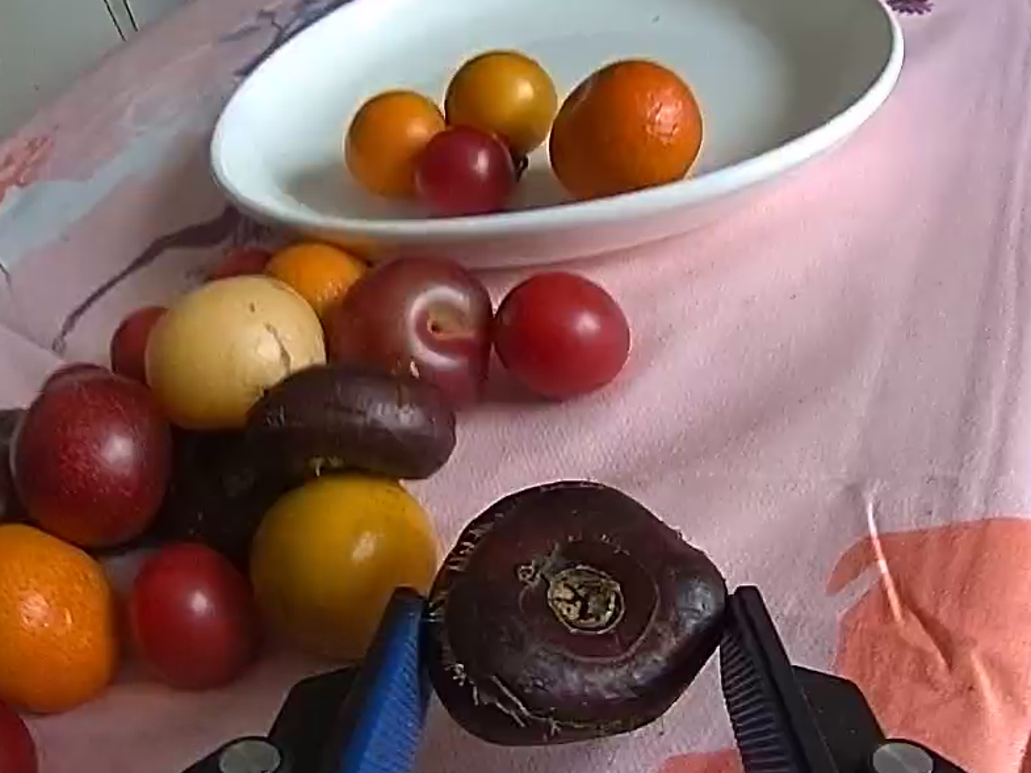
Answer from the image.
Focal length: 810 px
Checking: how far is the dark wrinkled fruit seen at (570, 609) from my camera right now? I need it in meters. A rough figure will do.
0.11
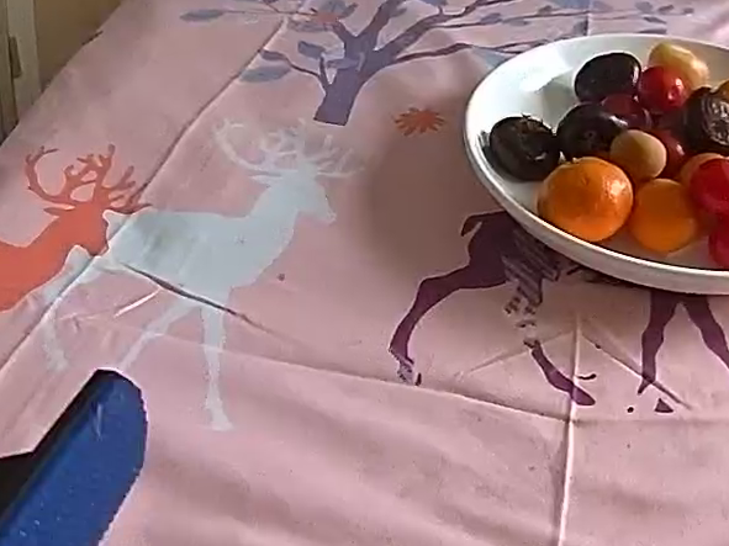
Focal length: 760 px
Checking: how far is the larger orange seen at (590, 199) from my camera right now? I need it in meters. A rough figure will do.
0.36
